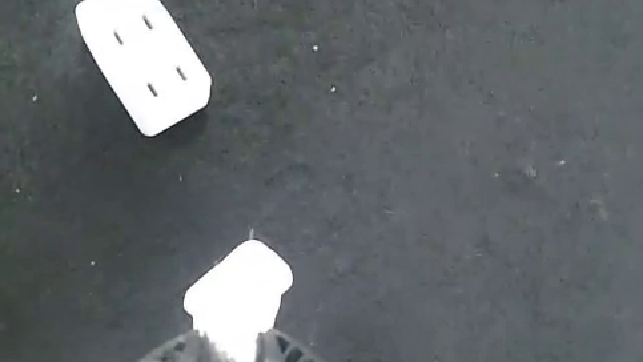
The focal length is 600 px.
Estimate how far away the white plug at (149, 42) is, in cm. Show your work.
Actual size ≈ 3.1 cm
Edge pixels: (104, 72), (176, 25)
Size in the image = √((176 - 104)² + (72 - 25)²) = 86 px
Depth = focal length × actual size / size in the image = 600 × 3.1 / 86 = 21.6 cm
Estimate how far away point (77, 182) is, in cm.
22.5
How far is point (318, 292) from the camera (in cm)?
24.0
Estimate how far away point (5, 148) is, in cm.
22.1
